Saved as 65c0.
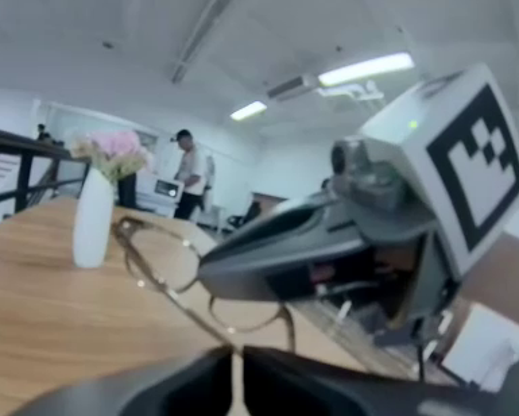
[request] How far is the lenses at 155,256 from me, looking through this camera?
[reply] 1.7 feet.
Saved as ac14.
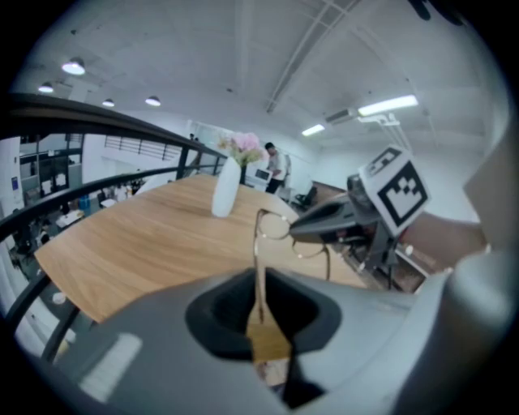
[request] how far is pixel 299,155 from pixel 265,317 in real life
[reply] 19.3 feet.
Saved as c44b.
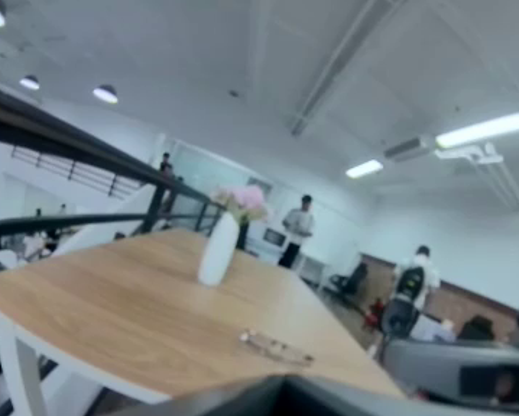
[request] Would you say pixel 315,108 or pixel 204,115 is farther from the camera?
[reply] Pixel 204,115.
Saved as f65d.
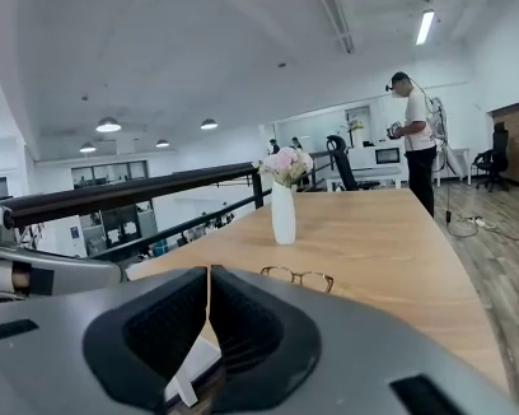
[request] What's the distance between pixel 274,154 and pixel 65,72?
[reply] 13.1 feet.
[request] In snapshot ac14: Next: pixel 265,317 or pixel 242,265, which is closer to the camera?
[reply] Pixel 265,317.
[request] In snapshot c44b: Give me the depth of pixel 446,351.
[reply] 0.3 feet.
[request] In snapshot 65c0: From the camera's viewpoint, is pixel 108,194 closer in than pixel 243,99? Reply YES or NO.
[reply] YES.
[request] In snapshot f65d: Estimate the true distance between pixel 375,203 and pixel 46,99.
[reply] 17.1 feet.
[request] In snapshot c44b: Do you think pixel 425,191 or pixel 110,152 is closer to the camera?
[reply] Pixel 110,152.
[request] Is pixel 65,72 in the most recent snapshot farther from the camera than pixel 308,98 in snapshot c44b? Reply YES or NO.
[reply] NO.
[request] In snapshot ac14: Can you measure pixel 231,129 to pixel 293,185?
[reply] 11.9 feet.
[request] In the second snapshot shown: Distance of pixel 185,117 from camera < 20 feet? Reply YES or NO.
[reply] YES.
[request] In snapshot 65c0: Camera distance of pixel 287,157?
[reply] 17.3 feet.
